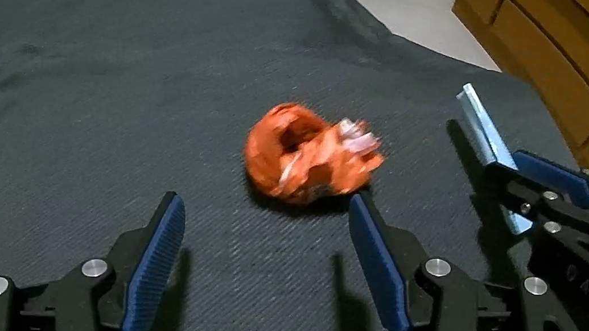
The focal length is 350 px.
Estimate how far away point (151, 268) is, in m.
0.079
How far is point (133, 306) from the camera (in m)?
0.064
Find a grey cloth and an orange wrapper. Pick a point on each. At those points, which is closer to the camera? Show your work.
Grey cloth: at (22, 123), depth ≈ 17.5 cm
Orange wrapper: at (300, 159), depth ≈ 14.4 cm
Comparison: 14.4 < 17.5
Closer: orange wrapper
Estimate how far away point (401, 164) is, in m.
0.178
